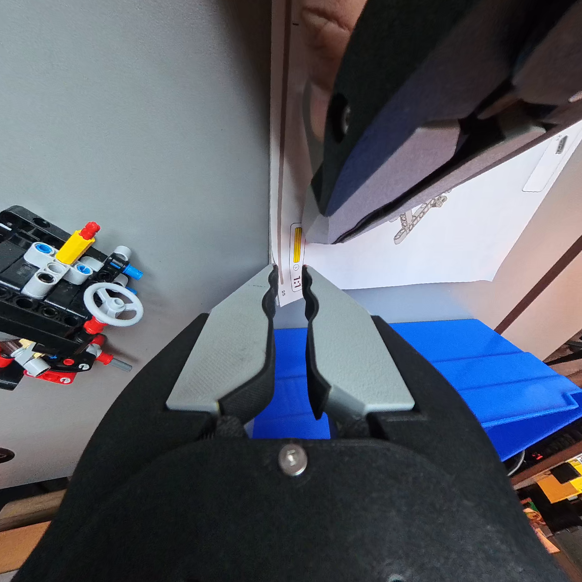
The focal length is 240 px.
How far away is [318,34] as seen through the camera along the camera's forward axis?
70 mm

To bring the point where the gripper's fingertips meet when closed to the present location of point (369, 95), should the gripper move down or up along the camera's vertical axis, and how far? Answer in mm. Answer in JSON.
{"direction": "up", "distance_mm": 20}

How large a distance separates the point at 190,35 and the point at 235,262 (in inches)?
3.99

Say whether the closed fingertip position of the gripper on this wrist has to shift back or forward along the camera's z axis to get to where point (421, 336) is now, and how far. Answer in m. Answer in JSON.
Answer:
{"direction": "forward", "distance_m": 0.069}

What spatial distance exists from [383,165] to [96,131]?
4.72 inches

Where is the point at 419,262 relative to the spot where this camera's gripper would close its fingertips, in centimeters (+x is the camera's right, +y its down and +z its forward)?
(10.0, -0.8, 3.8)

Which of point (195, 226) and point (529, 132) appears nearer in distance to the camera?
point (529, 132)

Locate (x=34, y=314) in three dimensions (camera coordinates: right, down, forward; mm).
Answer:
(-102, 9, 97)

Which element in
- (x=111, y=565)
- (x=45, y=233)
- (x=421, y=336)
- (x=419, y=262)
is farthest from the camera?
(x=421, y=336)

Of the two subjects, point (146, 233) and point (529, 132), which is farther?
point (146, 233)

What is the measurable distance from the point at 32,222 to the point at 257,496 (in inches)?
5.89

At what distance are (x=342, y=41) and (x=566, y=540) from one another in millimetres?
6900

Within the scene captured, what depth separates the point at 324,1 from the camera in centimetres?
6.4

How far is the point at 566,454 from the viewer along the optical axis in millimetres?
1130

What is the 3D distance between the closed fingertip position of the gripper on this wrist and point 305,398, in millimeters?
80

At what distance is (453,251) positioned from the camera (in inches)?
7.46

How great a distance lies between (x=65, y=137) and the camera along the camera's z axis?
103 mm

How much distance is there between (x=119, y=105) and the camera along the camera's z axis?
3.96 inches

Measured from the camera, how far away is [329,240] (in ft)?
0.40

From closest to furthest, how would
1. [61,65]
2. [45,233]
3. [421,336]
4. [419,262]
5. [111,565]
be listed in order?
1. [111,565]
2. [61,65]
3. [45,233]
4. [419,262]
5. [421,336]

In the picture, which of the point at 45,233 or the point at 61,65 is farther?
the point at 45,233

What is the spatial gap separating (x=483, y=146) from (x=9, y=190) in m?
0.19

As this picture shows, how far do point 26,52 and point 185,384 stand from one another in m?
0.13

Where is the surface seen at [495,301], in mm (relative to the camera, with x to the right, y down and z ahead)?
(211, 10, 252)

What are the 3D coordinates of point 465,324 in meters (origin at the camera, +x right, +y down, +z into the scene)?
(0.179, 0.034, 0.250)

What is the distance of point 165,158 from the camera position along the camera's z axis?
11.5 centimetres

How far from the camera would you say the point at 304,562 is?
38mm
